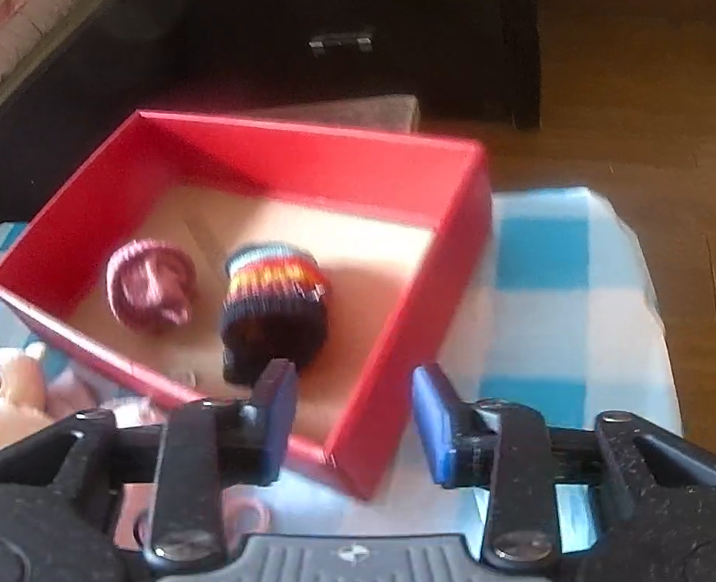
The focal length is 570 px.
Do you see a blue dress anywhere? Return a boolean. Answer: false
